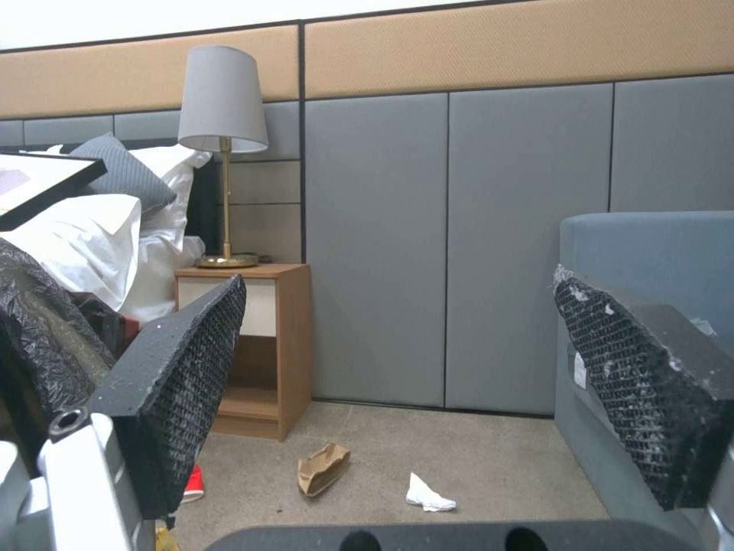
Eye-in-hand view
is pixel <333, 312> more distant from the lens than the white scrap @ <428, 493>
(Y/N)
Y
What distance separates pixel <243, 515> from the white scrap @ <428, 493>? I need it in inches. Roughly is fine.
About 20 in
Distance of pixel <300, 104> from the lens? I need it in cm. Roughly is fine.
About 137 cm
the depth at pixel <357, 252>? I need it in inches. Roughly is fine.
About 56 in
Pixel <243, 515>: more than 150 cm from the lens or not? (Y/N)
N
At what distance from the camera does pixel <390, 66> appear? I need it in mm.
About 1265 mm
